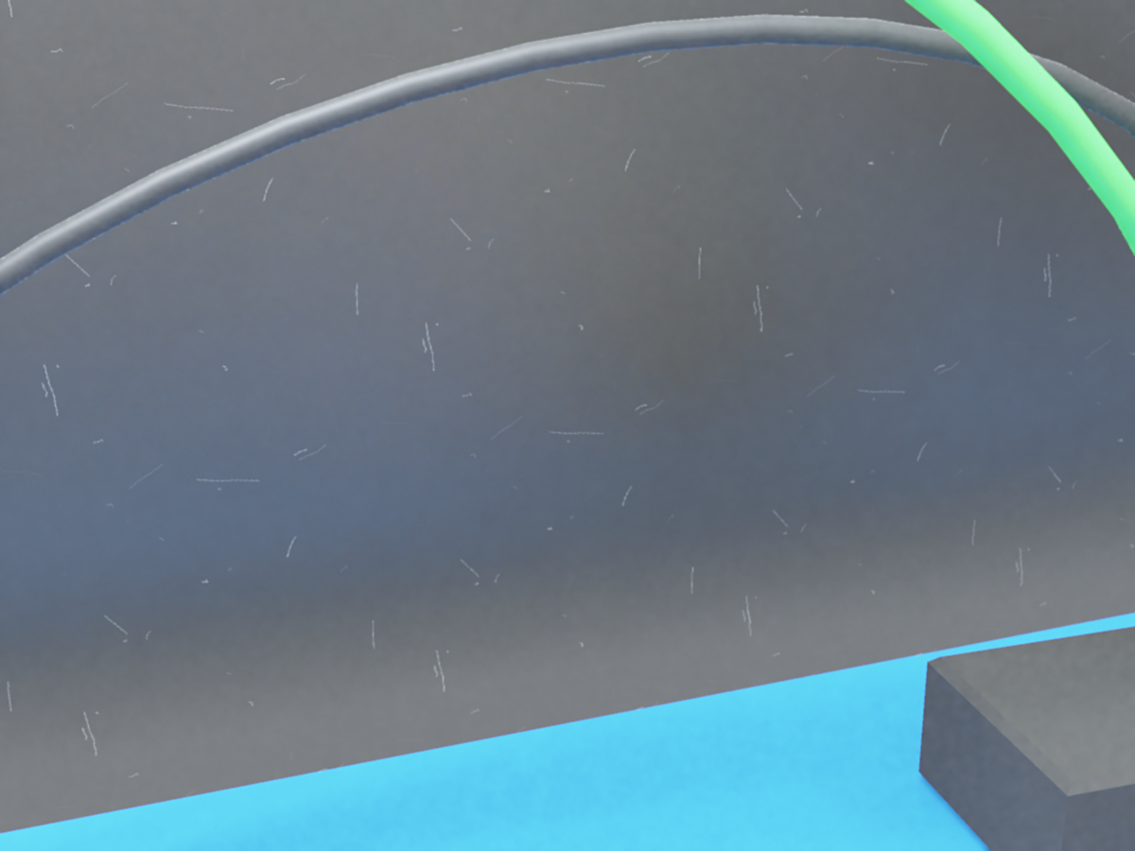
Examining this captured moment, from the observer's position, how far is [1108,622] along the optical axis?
47.7 cm

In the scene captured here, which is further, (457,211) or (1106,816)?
(457,211)

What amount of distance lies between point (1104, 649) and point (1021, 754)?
5.0 centimetres

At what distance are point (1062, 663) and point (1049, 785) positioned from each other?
4.7 cm

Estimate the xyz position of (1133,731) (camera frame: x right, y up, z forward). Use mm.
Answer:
(118, -64, 359)

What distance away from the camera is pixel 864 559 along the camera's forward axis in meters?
0.513

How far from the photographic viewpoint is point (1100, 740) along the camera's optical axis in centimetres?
35.5

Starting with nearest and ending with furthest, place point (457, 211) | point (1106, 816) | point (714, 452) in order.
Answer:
point (1106, 816)
point (457, 211)
point (714, 452)

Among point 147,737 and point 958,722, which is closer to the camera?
point 958,722

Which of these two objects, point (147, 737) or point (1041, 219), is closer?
point (147, 737)

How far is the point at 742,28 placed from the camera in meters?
0.298

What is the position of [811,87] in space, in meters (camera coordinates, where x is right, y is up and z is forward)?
(0.064, 0.089, 0.455)

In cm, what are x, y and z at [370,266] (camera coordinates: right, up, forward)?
(-4.9, 4.0, 42.8)

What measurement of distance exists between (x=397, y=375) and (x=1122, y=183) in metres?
0.199

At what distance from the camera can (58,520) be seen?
0.422 metres

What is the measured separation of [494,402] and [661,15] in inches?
4.25

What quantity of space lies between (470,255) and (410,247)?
0.052 ft

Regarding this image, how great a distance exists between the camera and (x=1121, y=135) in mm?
495

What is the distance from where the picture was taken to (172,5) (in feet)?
1.284

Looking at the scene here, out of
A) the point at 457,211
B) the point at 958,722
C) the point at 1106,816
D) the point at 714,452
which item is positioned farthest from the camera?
the point at 714,452

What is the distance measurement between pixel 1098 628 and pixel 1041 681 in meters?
0.104

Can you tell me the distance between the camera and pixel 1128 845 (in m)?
0.349

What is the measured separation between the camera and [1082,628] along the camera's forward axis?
0.474m
